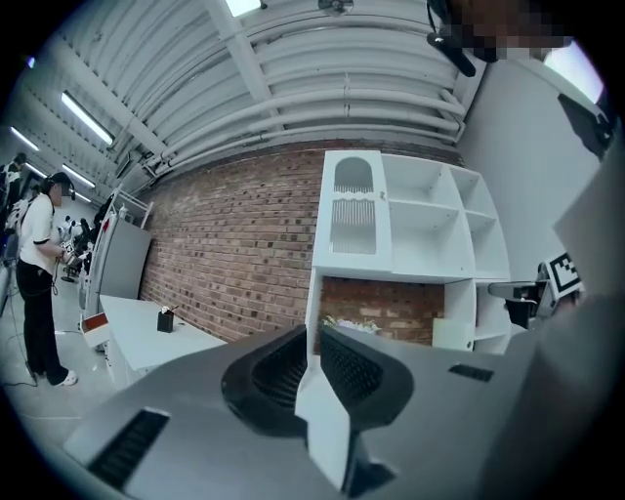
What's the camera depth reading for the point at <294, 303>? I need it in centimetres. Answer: Depth: 86.6cm.
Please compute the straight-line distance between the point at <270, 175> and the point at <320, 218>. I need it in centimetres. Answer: It comes to 92.9cm.
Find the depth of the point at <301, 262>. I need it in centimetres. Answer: Roughly 93.5cm from the viewpoint.
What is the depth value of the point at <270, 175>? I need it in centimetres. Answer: 123.8cm.
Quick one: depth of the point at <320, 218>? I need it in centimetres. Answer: Estimated at 62.5cm.
